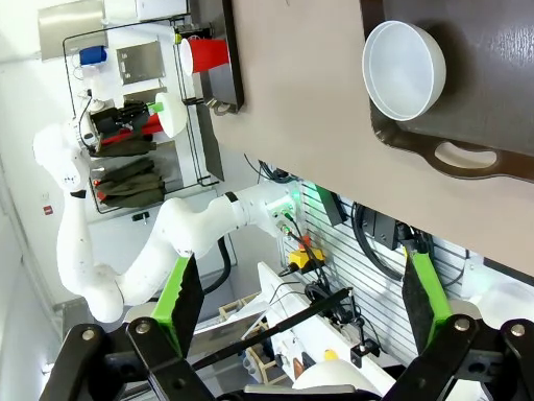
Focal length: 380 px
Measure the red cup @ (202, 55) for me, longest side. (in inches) 5.0 in
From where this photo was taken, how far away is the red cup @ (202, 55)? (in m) 0.906 m
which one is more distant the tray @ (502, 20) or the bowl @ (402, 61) The bowl
